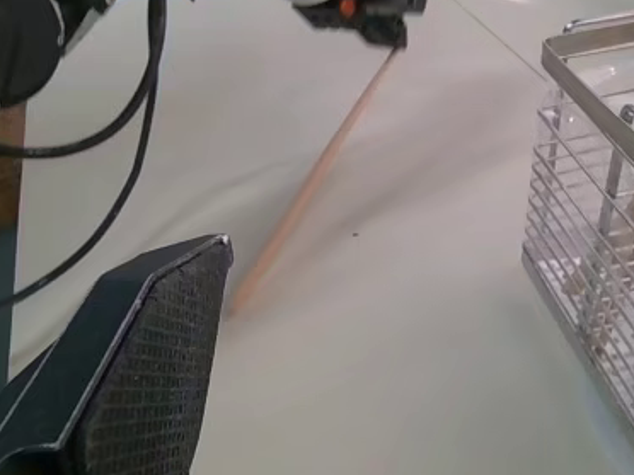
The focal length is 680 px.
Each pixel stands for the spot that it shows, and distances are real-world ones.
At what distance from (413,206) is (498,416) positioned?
0.152 m

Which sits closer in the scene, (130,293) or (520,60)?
(130,293)

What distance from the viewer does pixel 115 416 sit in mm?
66

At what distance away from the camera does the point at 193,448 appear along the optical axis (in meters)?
0.087

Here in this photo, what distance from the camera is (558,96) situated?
0.279 metres

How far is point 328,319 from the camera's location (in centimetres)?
35.4

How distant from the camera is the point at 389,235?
0.396 m

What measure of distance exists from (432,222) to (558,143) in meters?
0.123

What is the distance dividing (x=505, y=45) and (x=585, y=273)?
1.032 ft

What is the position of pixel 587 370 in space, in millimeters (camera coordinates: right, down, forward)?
(127, 62, 310)

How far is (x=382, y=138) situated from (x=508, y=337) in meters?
0.189

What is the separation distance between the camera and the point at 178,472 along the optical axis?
81 mm

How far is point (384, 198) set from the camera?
421 millimetres

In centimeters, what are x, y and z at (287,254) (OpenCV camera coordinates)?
(-1.7, 1.0, 39.4)

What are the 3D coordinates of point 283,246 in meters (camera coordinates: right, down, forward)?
(-0.019, 0.005, 0.401)

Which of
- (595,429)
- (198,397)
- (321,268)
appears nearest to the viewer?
(198,397)

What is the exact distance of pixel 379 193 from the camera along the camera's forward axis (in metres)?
0.426

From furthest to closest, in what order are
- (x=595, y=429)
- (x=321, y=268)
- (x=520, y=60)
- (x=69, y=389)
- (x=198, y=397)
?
(x=520, y=60) > (x=321, y=268) > (x=595, y=429) > (x=198, y=397) > (x=69, y=389)

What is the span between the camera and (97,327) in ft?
0.232

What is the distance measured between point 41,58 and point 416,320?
21.2cm

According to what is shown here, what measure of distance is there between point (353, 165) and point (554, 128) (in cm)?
18.2

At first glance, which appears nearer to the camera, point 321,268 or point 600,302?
point 600,302

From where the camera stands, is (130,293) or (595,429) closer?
(130,293)
